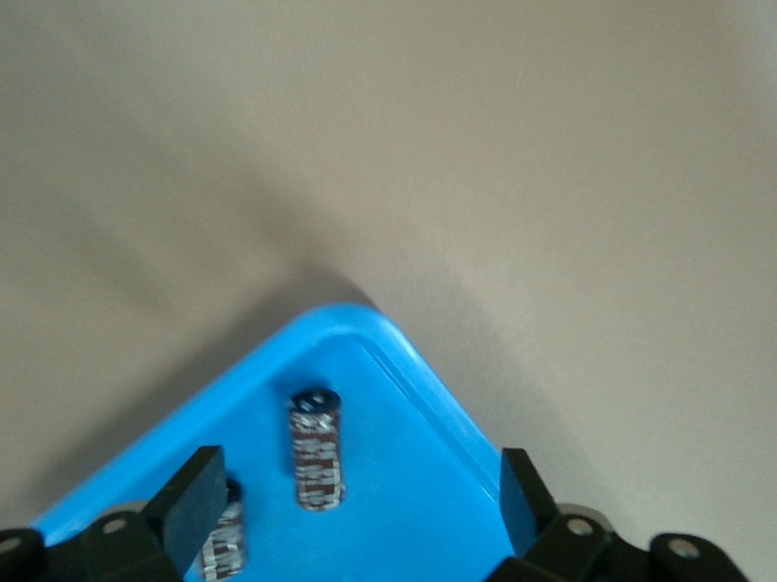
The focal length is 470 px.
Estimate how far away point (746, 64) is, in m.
0.260
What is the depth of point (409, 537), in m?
0.304
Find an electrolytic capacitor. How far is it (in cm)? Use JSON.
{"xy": [313, 411], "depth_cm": 24.8}
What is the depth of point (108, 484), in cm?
22.6
